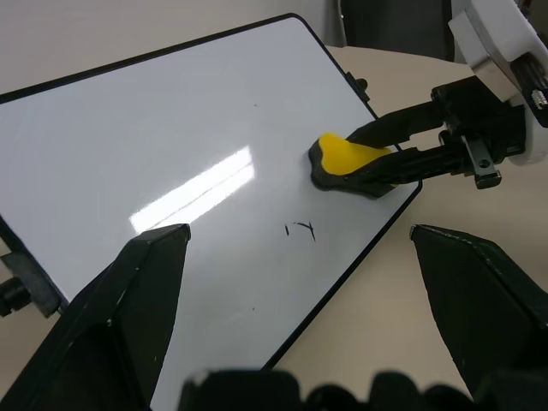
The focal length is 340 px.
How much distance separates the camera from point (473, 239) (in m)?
0.081

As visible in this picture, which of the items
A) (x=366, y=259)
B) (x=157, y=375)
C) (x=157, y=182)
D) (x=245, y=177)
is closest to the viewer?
(x=157, y=375)

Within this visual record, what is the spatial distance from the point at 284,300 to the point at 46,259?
0.129m

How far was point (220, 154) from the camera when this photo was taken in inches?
8.86

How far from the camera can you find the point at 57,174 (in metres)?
0.176

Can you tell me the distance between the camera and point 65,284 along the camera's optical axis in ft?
0.527

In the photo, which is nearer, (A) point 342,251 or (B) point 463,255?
(B) point 463,255

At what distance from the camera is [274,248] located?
21.8 cm

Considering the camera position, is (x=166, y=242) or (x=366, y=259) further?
(x=366, y=259)

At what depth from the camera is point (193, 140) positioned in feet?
0.718

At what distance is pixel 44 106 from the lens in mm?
185

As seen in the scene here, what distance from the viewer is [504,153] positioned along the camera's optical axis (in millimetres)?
211

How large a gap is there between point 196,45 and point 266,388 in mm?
254

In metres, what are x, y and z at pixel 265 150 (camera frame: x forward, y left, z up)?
(0.244, 0.004, 0.041)

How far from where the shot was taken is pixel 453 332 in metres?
0.083

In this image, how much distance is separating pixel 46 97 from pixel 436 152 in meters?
0.235

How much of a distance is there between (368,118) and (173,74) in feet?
0.585

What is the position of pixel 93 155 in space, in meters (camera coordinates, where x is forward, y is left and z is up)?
(0.187, 0.098, 0.029)

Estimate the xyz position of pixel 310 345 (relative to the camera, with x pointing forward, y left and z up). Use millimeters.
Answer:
(210, -24, -86)

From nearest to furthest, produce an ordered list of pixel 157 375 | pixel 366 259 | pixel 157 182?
1. pixel 157 375
2. pixel 157 182
3. pixel 366 259

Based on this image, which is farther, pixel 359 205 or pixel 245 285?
pixel 359 205
